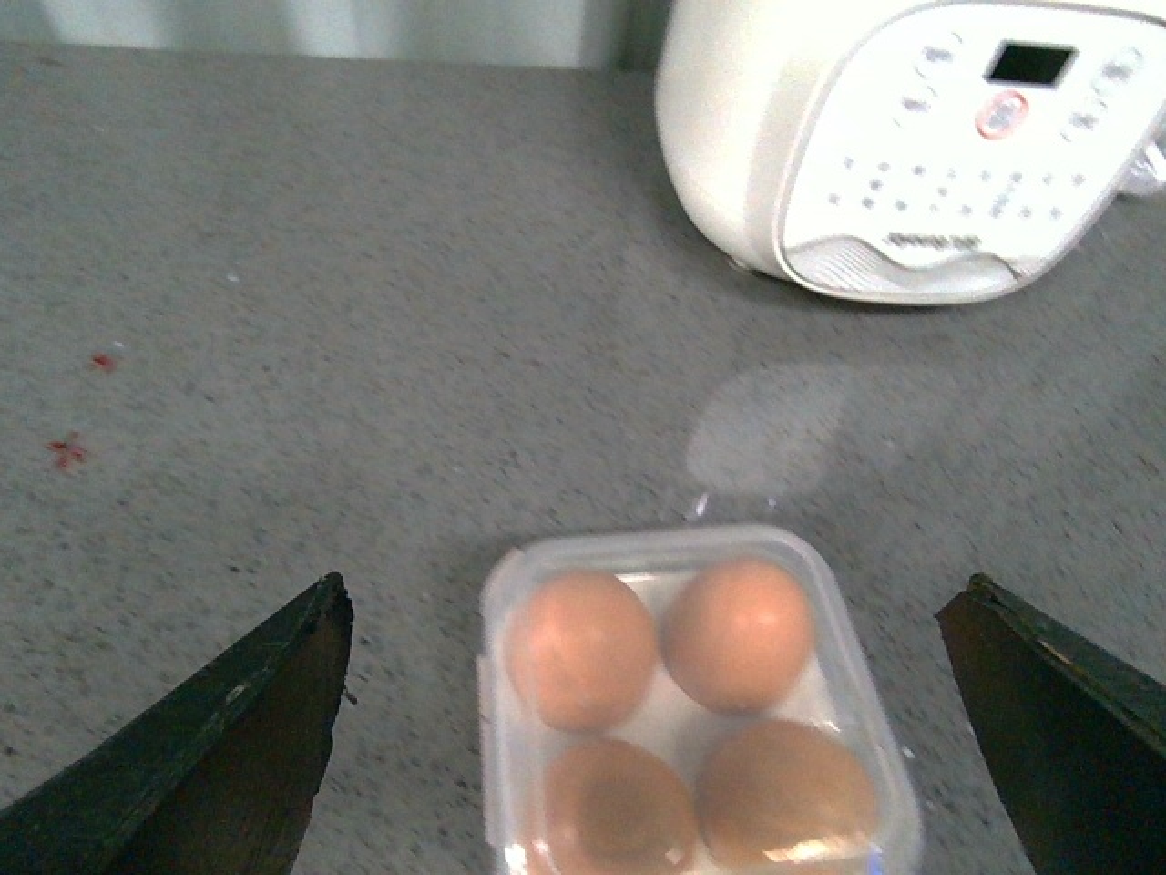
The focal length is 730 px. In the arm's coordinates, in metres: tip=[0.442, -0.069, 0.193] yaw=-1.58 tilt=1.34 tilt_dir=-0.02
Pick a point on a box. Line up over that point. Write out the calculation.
Box: pixel (831, 697)
Where the gripper would land: (594, 821)
Error right in the picture ~ 0.063 m
Error up in the picture ~ 0.034 m
Picture right, in the arm's axes = (cos(yaw), sin(yaw)) = (cos(-1.58), sin(-1.58)) = (-0.009, -1.000)
Picture up, in the arm's axes = (-sin(yaw), cos(yaw)) = (1.000, -0.009)
Move = error right * picture right + error up * picture up = 0.063 * (-0.009, -1.000) + 0.034 * (1.000, -0.009) = (0.033, -0.063) m
New position = tip + move = (0.442, -0.069) + (0.033, -0.063) = (0.475, -0.132) m
Length of the move = sqrt(0.033**2 + (-0.063)**2) = 0.071 m
Lined up already (within 0.02 m)? 0.071 >= 0.02, so no
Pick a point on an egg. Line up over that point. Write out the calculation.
Egg: pixel (738, 627)
Where the gripper would land: (594, 821)
Error right in the picture ~ 0.040 m
Error up in the picture ~ 0.050 m
Picture right, in the arm's axes = (cos(yaw), sin(yaw)) = (cos(-1.58), sin(-1.58)) = (-0.009, -1.000)
Picture up, in the arm's axes = (-sin(yaw), cos(yaw)) = (1.000, -0.009)
Move = error right * picture right + error up * picture up = 0.040 * (-0.009, -1.000) + 0.050 * (1.000, -0.009) = (0.050, -0.040) m
New position = tip + move = (0.442, -0.069) + (0.050, -0.040) = (0.492, -0.109) m
Length of the move = sqrt(0.050**2 + (-0.040)**2) = 0.064 m
Lined up already (within 0.02 m)? 0.064 >= 0.02, so no
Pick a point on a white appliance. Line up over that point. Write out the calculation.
White appliance: pixel (871, 150)
Where the gripper would land: (594, 821)
Error right in the picture ~ 0.109 m
Error up in the picture ~ 0.238 m
Picture right, in the arm's axes = (cos(yaw), sin(yaw)) = (cos(-1.58), sin(-1.58)) = (-0.009, -1.000)
Picture up, in the arm's axes = (-sin(yaw), cos(yaw)) = (1.000, -0.009)
Move = error right * picture right + error up * picture up = 0.109 * (-0.009, -1.000) + 0.238 * (1.000, -0.009) = (0.237, -0.111) m
New position = tip + move = (0.442, -0.069) + (0.237, -0.111) = (0.679, -0.180) m
Length of the move = sqrt(0.237**2 + (-0.111)**2) = 0.262 m
Lined up already (within 0.02 m)? 0.262 >= 0.02, so no
